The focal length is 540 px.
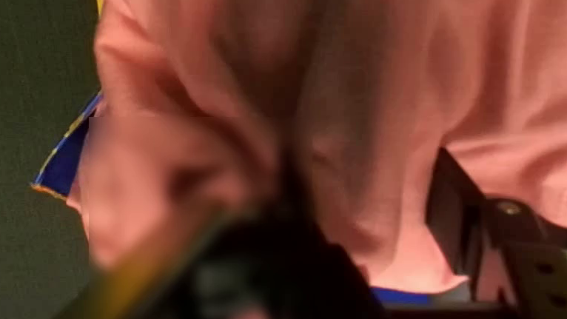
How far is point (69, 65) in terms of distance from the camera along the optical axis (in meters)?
1.243

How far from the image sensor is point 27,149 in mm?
1373

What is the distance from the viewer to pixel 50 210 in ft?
4.873

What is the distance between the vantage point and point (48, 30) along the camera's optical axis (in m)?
1.195

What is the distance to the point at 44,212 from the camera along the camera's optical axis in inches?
58.60

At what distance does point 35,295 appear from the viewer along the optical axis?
166.8 centimetres

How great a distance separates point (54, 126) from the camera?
1.336 m

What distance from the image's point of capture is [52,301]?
5.532 feet

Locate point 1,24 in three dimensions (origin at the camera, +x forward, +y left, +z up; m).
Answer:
(1.186, 0.628, 0.301)

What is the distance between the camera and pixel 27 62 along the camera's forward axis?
1.238m
